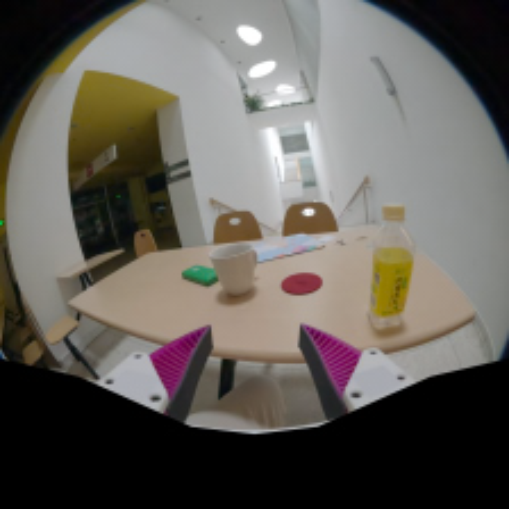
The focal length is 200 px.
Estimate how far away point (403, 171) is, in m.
1.897
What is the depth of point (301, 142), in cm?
628.7
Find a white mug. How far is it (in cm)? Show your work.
Pixel: (235, 264)
Edges: (214, 269), (253, 269)
Size in pixels = 253 - 214 = 39 px
Physical size ≈ 7.8 cm
Distance from the camera = focal length · physical size / size in pixels = 200 · 7.8 / 39 = 40.0 cm
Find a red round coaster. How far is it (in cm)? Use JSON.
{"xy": [301, 282], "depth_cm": 41.7}
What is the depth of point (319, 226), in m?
1.227
